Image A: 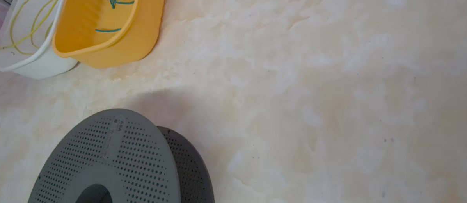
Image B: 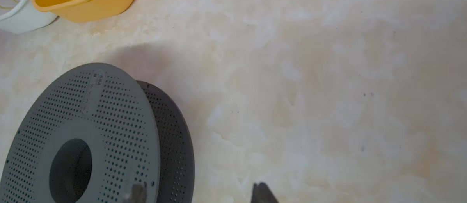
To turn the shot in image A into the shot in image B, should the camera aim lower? yes
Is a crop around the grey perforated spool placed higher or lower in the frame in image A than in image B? lower
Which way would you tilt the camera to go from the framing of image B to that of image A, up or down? up
